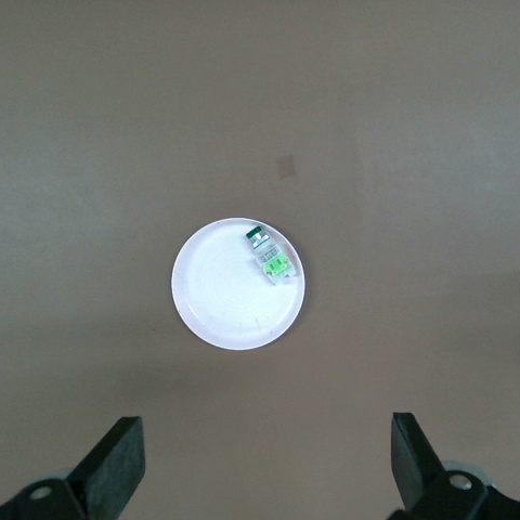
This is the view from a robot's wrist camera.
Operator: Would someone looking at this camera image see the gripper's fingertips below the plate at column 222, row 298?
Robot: Yes
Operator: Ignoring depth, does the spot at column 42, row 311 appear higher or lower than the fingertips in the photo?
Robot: Higher
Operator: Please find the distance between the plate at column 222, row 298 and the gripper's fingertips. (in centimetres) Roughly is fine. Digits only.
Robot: 44
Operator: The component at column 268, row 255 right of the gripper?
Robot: No
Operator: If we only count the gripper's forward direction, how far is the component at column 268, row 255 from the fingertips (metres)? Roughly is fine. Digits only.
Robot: 0.41
